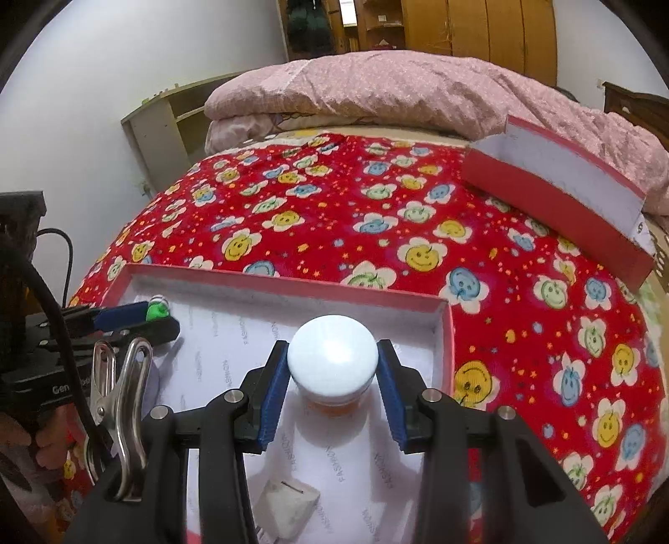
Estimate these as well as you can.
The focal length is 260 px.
Along the viewing direction, how far away is the spot at <328, 222>? Use inches. Digits only.
9.4
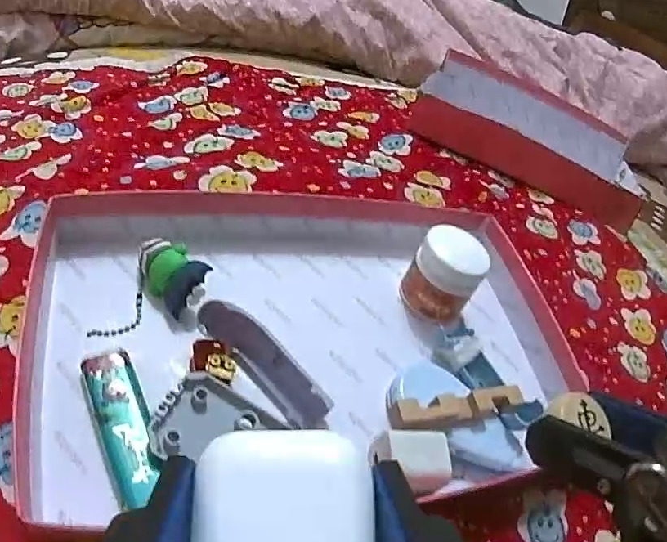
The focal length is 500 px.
Along the viewing direction, how far away is the spot at <24, 402>? Use inches. Digits only.
6.4
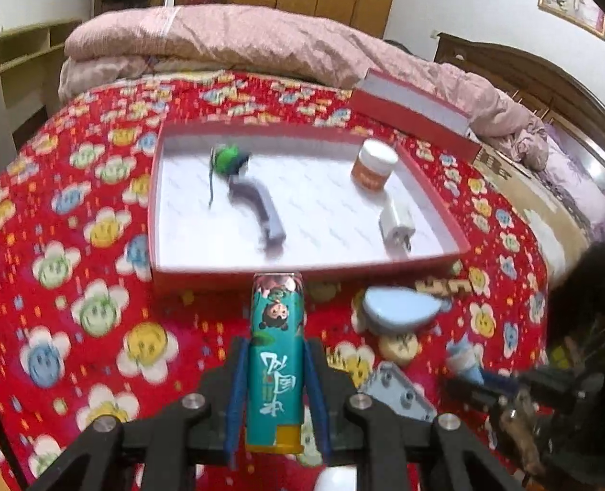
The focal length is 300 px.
Along the viewing direction, how far away is the spot at <100, 206>? Use inches. Digits only.
8.2
